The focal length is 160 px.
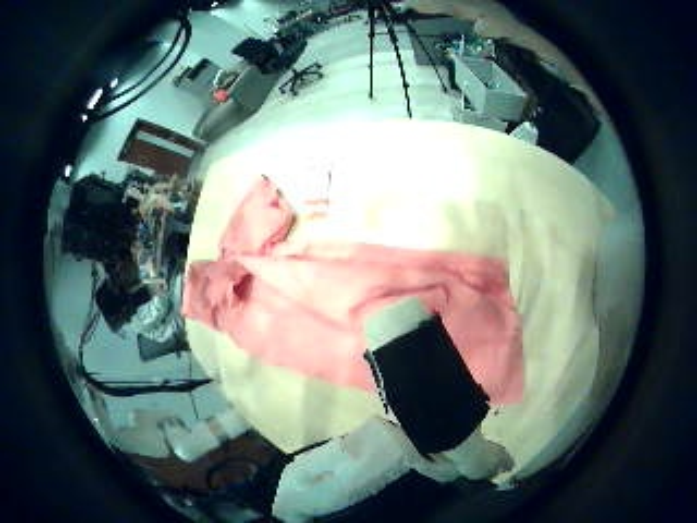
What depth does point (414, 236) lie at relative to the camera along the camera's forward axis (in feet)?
0.586

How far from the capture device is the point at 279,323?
0.770 feet

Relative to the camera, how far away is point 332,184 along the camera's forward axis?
23.1cm

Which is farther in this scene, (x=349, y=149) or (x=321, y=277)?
(x=349, y=149)

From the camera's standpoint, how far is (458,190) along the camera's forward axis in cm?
15.9

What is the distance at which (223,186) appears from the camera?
38.7cm

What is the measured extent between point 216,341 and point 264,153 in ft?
1.653

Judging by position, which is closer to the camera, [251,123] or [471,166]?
[471,166]

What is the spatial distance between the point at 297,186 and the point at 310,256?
0.416ft

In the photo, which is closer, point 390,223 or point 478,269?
point 478,269

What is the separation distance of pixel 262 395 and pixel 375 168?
48.6 cm

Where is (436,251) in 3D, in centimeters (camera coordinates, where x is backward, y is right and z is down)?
(-16.5, 10.3, -0.6)

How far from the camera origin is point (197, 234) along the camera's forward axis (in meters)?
0.449

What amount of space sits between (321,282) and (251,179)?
0.319 meters

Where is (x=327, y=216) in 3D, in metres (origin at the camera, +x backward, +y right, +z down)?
(-0.230, -0.021, -0.058)

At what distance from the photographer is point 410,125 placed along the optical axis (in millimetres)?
186

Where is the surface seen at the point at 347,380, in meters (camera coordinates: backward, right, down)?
(-0.196, 0.007, 0.172)

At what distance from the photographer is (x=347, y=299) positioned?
142 millimetres

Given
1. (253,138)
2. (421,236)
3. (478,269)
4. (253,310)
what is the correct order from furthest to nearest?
(253,138), (253,310), (421,236), (478,269)

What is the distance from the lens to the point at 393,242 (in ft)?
0.619

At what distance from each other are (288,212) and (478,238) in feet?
0.839

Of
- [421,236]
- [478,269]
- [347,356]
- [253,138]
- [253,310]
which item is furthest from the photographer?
[253,138]

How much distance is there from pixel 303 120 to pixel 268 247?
5.666ft
